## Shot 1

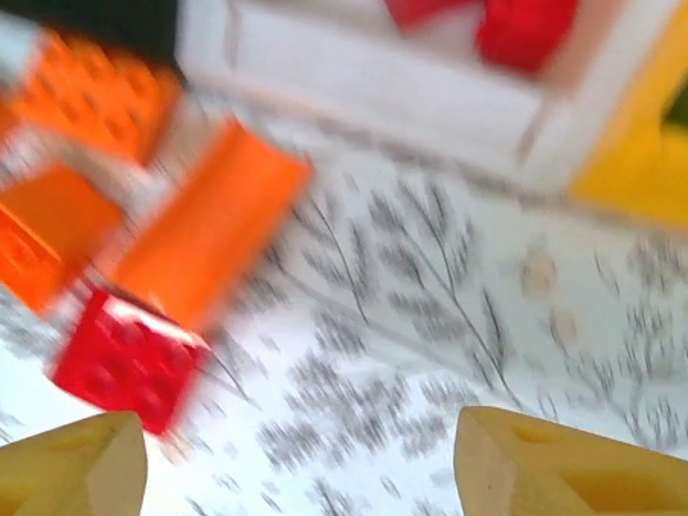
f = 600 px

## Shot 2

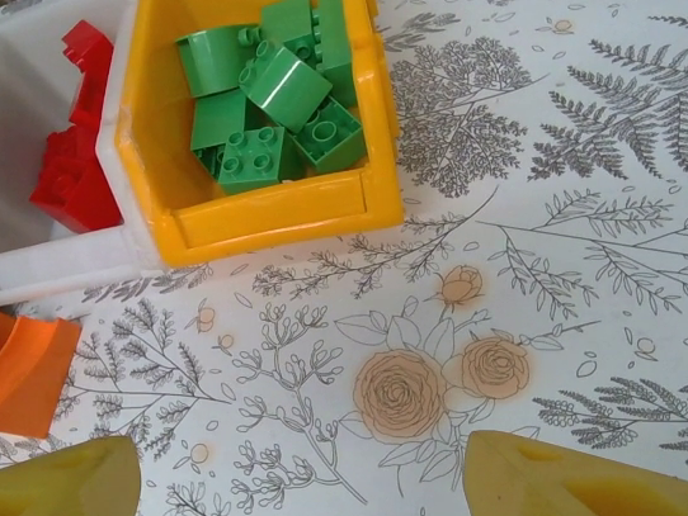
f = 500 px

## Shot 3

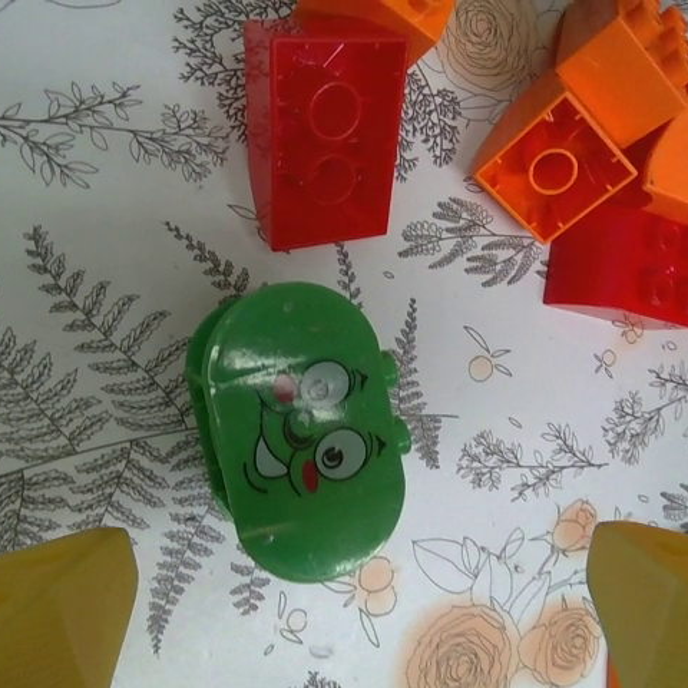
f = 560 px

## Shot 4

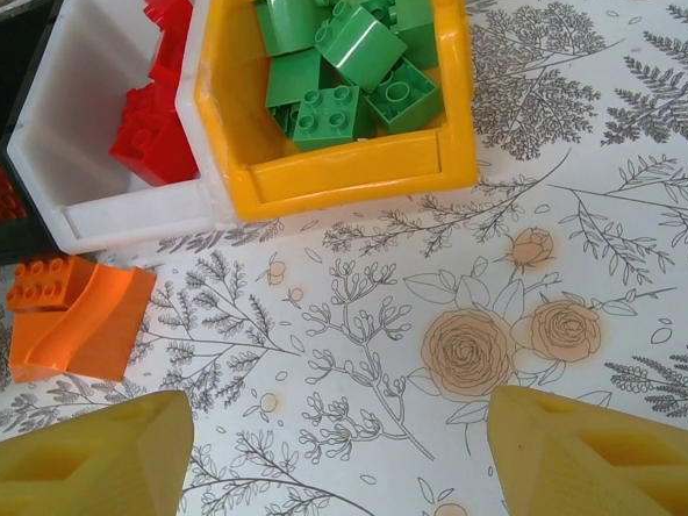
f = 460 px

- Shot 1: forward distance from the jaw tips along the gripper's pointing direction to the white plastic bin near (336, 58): 0.103 meters
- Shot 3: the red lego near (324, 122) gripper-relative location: left 0.008 meters, up 0.062 meters, forward 0.065 meters
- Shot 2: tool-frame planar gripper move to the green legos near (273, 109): left 0.011 meters, up 0.038 meters
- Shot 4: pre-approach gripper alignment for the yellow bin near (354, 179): right 0.009 meters, up 0.006 meters
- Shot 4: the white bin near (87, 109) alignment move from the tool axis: left 0.159 meters, up 0.023 meters
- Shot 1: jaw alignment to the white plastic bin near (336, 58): right 0.012 meters, up 0.039 meters
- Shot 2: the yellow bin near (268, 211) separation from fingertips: 0.150 meters
